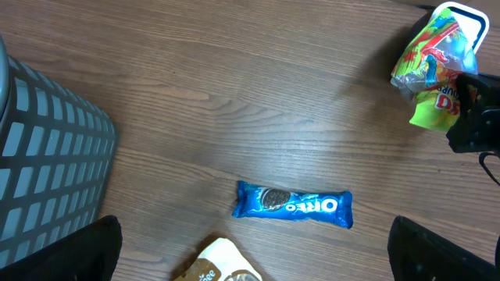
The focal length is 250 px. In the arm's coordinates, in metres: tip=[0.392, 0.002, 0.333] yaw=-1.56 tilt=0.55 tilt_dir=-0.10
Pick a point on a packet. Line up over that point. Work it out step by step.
Packet: pixel (264, 202)
Going straight down, the gripper lands at: (236, 178)
Error right in the image ~ 0.045 m
Error up in the image ~ -0.035 m
Image right, in the arm's axes = (cos(yaw), sin(yaw)) = (cos(-1.56), sin(-1.56)) = (0.011, -1.000)
Image up, in the arm's axes = (-sin(yaw), cos(yaw)) = (1.000, 0.011)
Move = error right * image right + error up * image up = 0.045 * (0.011, -1.000) + (-0.035) * (1.000, 0.011) = (-0.035, -0.045) m
New position = tip + move = (0.392, 0.002) + (-0.035, -0.045) = (0.357, -0.043) m
Distance to move = sqrt((-0.035)**2 + (-0.045)**2) = 0.057 m
Lined up before the move (within 0.02 m)? 0.057 >= 0.02, so no
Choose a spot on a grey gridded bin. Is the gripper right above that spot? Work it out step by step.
Grey gridded bin: pixel (58, 133)
Going straight down, the gripper lands at: (236, 178)
Error right in the image ~ -0.172 m
Error up in the image ~ 0.051 m
Image right, in the arm's axes = (cos(yaw), sin(yaw)) = (cos(-1.56), sin(-1.56)) = (0.011, -1.000)
Image up, in the arm's axes = (-sin(yaw), cos(yaw)) = (1.000, 0.011)
Move = error right * image right + error up * image up = -0.172 * (0.011, -1.000) + 0.051 * (1.000, 0.011) = (0.049, 0.173) m
New position = tip + move = (0.392, 0.002) + (0.049, 0.173) = (0.441, 0.175) m
Distance to move = sqrt(0.049**2 + 0.173**2) = 0.180 m
Lined up (within 0.02 m)? 0.180 >= 0.02, so no
